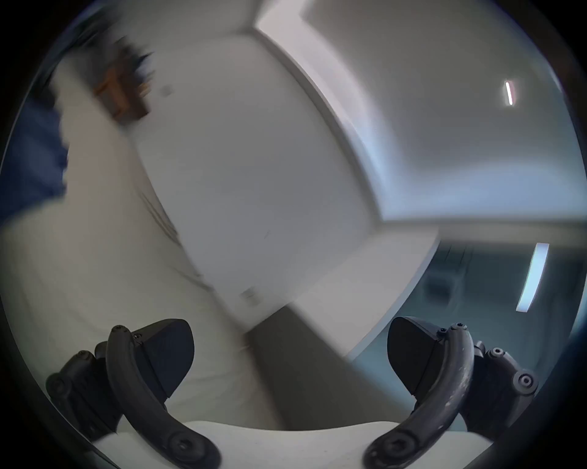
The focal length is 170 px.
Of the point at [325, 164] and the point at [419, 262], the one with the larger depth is the point at [325, 164].
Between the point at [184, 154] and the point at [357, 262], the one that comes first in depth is the point at [184, 154].
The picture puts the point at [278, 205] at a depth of 5.0 ft.
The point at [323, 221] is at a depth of 5.7 ft.
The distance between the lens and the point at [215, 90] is 3.9 ft.
